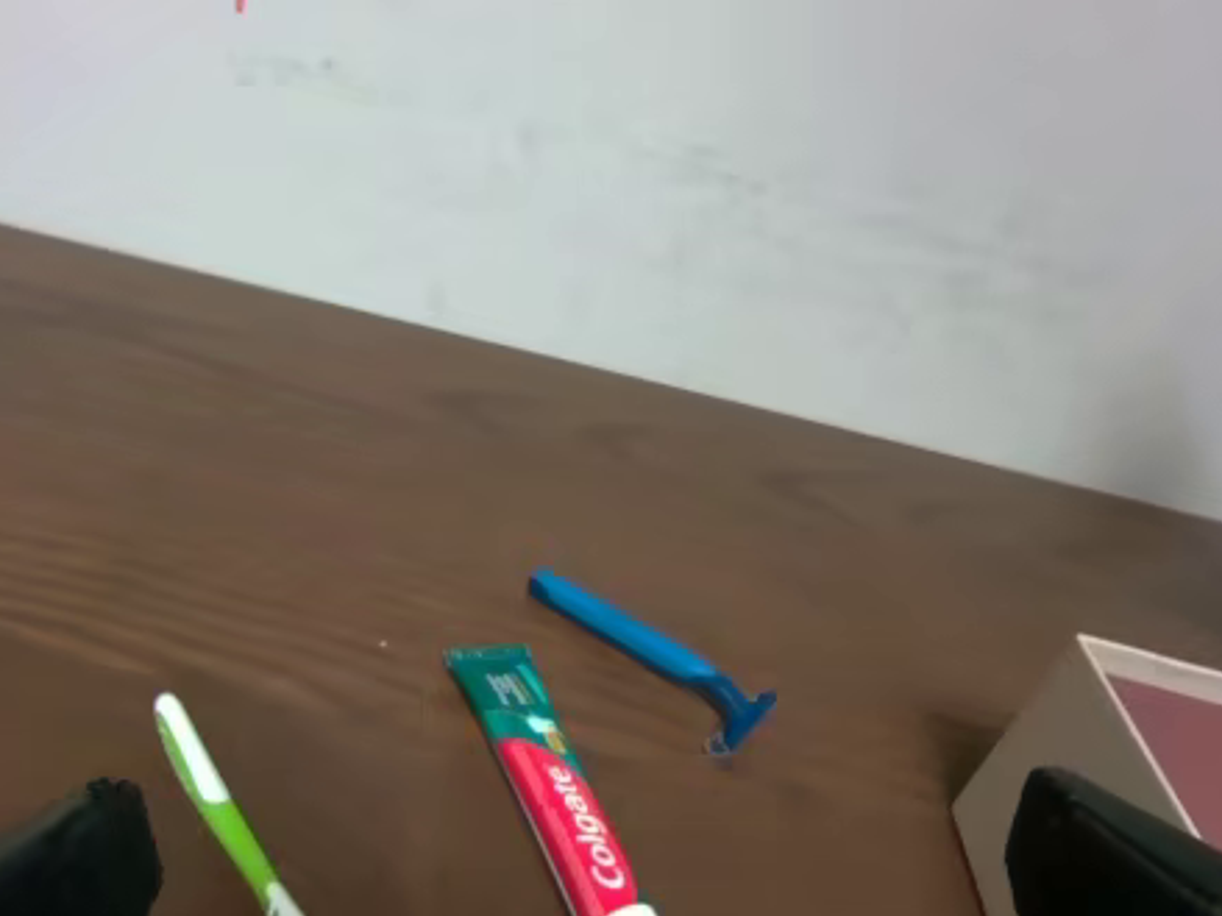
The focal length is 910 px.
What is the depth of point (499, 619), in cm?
37.8
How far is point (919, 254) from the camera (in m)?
0.568
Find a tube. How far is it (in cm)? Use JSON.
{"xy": [494, 669], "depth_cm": 33.4}
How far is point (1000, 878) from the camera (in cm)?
30.3
